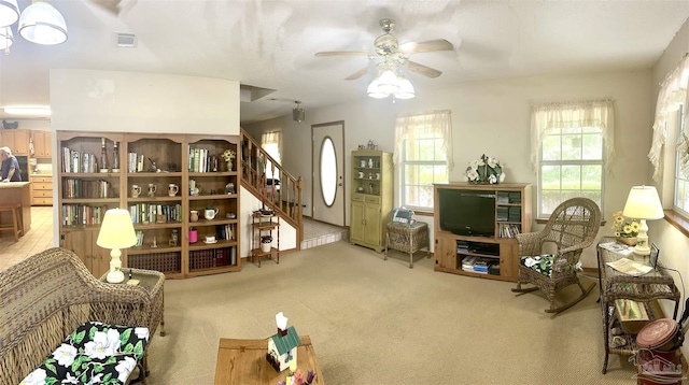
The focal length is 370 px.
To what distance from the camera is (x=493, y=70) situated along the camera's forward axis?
4.34 metres

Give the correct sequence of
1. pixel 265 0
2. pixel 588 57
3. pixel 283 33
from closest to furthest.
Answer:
1. pixel 265 0
2. pixel 283 33
3. pixel 588 57

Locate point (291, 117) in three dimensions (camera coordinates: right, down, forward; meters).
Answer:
(-1.18, -1.65, 8.23)

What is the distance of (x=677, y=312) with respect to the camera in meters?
2.62

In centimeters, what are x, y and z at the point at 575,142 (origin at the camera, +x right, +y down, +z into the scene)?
(283, -61, 457)

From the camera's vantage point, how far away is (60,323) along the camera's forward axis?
2.13 meters

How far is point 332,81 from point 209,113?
5.31 ft

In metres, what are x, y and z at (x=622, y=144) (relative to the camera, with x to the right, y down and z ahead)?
(3.20, -0.55, 4.28)

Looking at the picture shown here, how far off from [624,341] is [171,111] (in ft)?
16.1

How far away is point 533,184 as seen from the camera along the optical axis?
15.5 feet

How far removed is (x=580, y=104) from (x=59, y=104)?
5.92 meters

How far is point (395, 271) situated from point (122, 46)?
384 centimetres

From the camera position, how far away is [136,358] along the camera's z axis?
6.86ft

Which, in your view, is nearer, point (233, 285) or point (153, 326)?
point (153, 326)

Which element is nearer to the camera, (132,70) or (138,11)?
(138,11)

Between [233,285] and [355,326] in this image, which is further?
[233,285]

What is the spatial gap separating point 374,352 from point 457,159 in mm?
3249

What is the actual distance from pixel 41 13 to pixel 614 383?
3.92 m

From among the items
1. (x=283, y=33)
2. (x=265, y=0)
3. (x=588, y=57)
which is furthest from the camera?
(x=588, y=57)

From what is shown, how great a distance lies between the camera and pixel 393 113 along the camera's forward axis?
5.88m

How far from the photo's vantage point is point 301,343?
7.45ft

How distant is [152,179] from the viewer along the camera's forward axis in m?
4.80

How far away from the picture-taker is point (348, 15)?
269 centimetres
